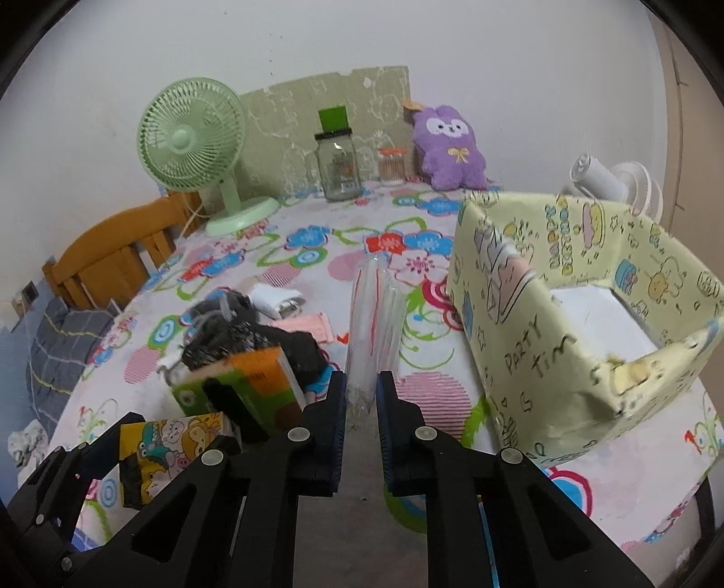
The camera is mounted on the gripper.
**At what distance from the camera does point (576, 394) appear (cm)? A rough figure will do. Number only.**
7

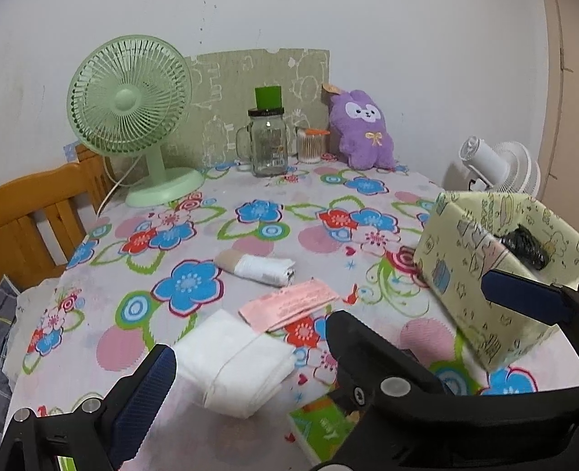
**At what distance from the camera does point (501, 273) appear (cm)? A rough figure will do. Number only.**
12

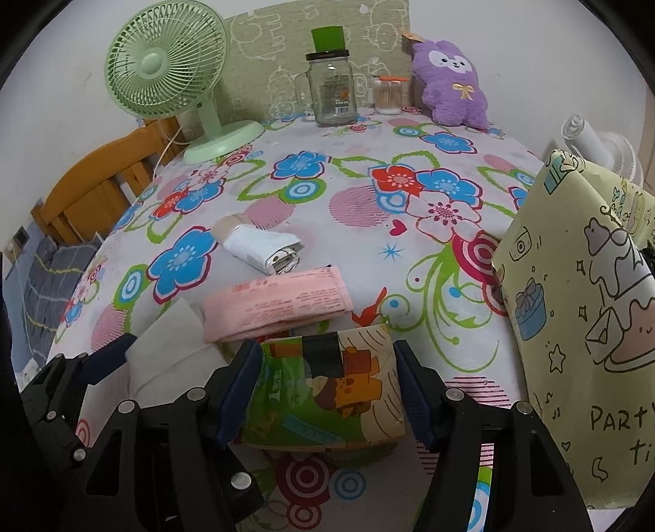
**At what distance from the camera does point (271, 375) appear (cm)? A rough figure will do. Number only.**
11

